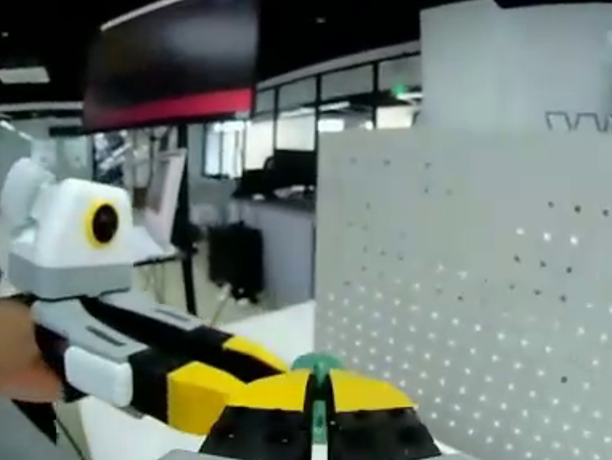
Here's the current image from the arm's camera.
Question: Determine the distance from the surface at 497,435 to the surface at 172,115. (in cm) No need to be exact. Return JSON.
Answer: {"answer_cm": 83}

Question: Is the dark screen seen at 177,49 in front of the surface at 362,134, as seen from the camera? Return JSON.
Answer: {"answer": false}

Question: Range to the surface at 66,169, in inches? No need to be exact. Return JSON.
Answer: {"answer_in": 179}

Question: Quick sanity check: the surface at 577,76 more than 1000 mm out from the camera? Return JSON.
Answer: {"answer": true}

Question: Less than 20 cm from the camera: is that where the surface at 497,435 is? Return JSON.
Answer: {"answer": false}

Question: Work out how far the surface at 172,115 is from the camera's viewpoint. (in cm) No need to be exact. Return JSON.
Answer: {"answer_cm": 72}

